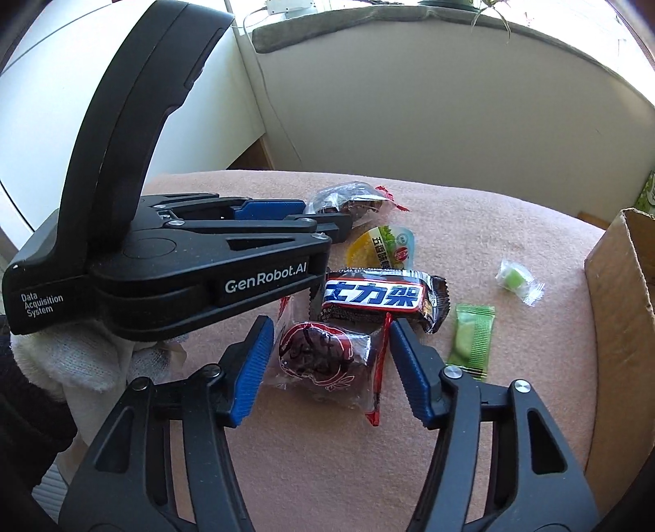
In three-dimensional space, how far apart are the surface at x=456, y=116 and the surface at x=166, y=156 in metres? Leave out the unit.
0.625
In three-dimensional space, how far apart are the surface at x=391, y=251 and the surface at x=500, y=333 in metres? Leave out the unit.
0.083
In three-dimensional space, how far apart are the surface at x=382, y=48 and the surface at x=168, y=253 in metres? Leave out the unit.
0.565
Depth to the surface at x=166, y=156, please. In metres, please. Leave out the unit.
0.407
camera to the surface at x=456, y=116 distance pls
In metres, please. Leave out the unit.
0.445
From where the camera sits, does the surface at x=500, y=333 lie nearer than the surface at x=382, y=48? Answer yes or no.
Yes
